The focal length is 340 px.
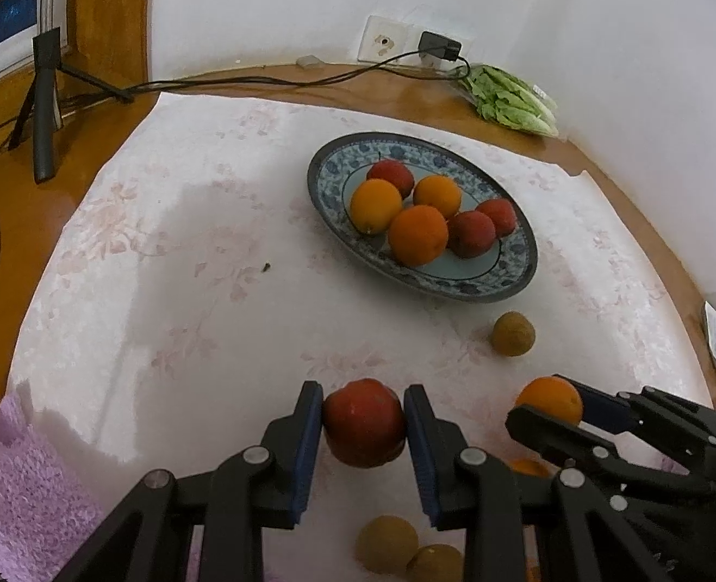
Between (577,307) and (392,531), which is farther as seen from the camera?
(577,307)

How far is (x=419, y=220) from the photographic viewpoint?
179mm

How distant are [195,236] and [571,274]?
0.30 metres

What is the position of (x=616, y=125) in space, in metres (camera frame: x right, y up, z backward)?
(0.530, 0.350, -0.468)

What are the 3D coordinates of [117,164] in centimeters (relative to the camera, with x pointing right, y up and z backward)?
(-19.1, 10.3, -20.0)

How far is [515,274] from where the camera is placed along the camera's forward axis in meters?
0.21

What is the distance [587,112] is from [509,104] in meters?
0.26

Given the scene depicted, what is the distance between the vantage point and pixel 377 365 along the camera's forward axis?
16.0cm

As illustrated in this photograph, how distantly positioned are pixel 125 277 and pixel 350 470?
0.15 metres

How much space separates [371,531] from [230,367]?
0.303 ft

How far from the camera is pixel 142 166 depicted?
0.20 m

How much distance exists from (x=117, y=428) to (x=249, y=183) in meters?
0.17

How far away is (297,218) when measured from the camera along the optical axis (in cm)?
20.5

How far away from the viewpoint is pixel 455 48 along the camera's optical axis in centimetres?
44.3

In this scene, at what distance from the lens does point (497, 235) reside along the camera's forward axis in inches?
8.90

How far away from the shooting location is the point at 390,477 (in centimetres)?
12.9

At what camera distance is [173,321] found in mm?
145

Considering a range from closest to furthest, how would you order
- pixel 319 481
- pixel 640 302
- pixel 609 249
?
pixel 319 481 < pixel 640 302 < pixel 609 249

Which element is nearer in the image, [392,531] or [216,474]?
[216,474]

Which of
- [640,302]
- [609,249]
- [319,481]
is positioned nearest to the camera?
[319,481]

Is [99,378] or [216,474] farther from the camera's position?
[99,378]

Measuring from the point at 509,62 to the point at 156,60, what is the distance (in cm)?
73.4

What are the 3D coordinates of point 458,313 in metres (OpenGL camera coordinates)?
(0.060, -0.013, -0.193)
